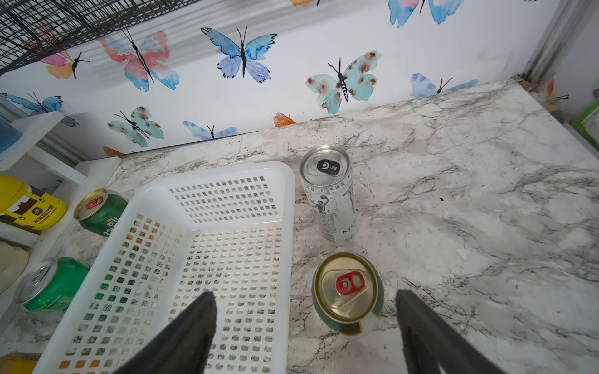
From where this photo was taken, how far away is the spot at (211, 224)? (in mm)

377 millimetres

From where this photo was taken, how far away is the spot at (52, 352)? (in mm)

212 millimetres

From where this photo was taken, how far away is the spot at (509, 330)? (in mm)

224 millimetres

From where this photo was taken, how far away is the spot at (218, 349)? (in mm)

274 millimetres

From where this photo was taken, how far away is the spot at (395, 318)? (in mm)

252 millimetres

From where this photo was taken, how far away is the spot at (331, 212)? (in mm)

237 millimetres

